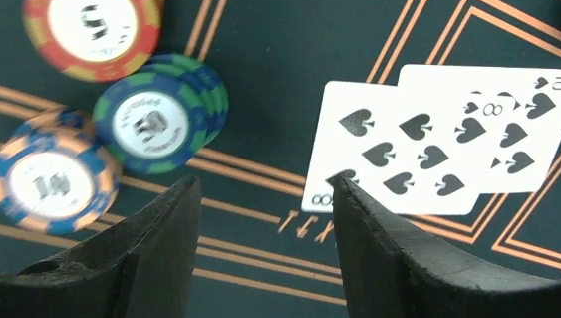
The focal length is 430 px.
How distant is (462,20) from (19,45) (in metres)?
0.166

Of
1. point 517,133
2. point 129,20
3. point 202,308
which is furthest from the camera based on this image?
point 202,308

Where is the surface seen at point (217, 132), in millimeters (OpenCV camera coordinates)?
(-25, -11, 172)

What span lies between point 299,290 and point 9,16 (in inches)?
6.94

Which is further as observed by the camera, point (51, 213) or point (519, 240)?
point (519, 240)

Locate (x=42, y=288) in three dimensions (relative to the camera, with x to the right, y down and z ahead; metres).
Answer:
(-0.027, 0.015, 0.049)

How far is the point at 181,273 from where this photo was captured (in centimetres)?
12.1

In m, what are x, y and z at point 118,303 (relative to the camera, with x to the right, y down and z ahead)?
(-0.026, 0.023, 0.071)

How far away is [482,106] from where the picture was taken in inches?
7.48

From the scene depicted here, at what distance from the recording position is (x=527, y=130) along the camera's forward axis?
0.658 ft

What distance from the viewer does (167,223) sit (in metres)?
0.103

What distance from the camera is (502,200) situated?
220 mm

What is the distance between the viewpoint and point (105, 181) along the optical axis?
153 millimetres

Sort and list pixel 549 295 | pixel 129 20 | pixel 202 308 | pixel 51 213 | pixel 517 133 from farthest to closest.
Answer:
pixel 202 308, pixel 517 133, pixel 51 213, pixel 129 20, pixel 549 295

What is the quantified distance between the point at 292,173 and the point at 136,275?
11.7 cm

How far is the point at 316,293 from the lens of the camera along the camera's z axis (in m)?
0.230

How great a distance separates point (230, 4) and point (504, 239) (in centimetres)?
18.7

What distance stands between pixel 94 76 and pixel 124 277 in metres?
0.089

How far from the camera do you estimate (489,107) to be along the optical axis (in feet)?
0.627

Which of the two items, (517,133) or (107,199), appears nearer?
(107,199)

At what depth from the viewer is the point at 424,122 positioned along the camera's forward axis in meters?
0.189

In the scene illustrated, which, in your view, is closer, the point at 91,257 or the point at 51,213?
the point at 91,257

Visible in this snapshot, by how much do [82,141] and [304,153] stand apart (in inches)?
3.47
